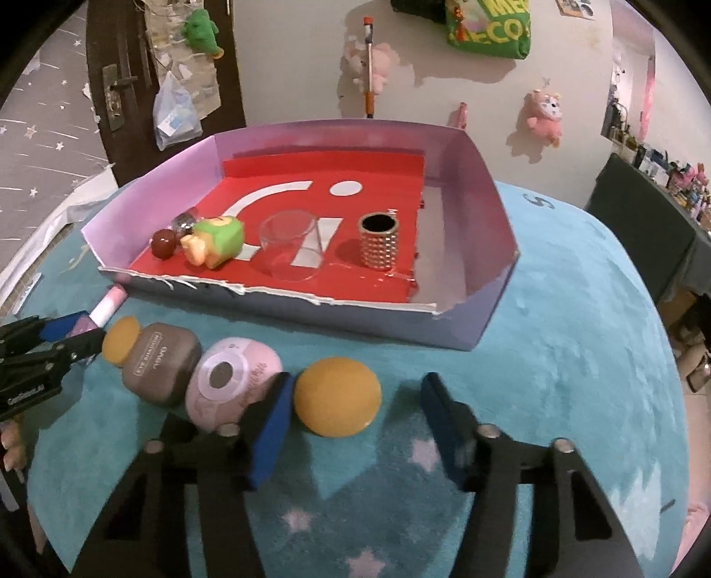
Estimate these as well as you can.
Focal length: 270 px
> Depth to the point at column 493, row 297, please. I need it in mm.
Around 103 mm.
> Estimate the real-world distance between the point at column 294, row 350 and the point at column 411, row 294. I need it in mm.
Straight line: 76 mm.
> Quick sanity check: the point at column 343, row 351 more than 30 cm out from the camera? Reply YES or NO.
NO
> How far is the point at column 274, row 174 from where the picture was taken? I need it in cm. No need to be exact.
Maybe 29 cm.
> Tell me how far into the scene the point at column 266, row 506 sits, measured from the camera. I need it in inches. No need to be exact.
Estimated at 4 in.
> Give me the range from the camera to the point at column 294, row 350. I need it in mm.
It's 143 mm away.
